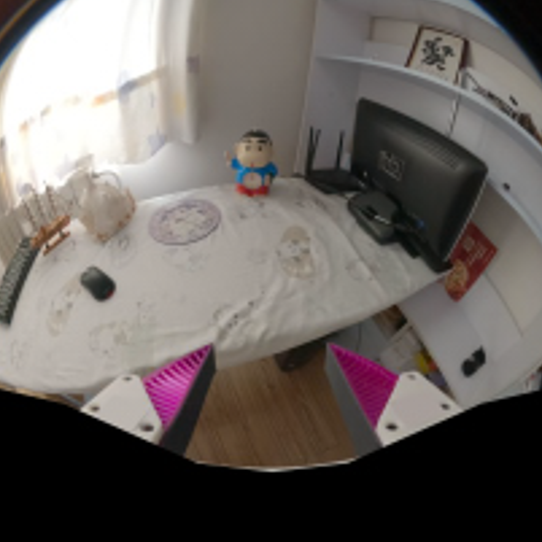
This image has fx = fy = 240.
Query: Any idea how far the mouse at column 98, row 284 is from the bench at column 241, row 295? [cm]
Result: About 34.9 centimeters.
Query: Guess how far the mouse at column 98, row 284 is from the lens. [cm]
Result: 44.5 centimeters, roughly.
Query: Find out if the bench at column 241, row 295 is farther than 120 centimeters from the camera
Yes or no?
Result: no
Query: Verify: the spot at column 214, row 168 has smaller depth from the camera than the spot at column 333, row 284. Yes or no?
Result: no
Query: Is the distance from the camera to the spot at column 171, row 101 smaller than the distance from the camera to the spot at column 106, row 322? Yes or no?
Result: no
